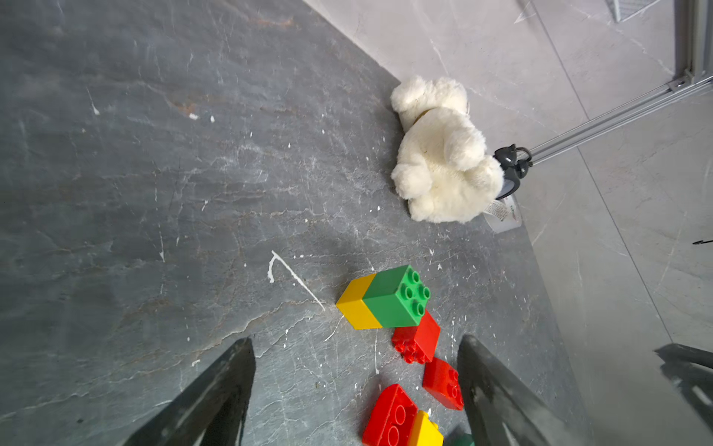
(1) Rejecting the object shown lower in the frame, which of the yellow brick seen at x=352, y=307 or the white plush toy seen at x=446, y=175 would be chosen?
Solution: The white plush toy
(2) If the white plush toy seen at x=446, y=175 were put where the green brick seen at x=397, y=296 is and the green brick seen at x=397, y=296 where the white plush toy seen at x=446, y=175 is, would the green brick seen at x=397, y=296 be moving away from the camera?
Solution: Yes
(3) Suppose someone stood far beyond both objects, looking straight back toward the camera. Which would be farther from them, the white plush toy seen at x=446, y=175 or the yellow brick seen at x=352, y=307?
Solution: The yellow brick
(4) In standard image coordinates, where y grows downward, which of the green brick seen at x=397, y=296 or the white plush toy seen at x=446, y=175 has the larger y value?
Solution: The green brick
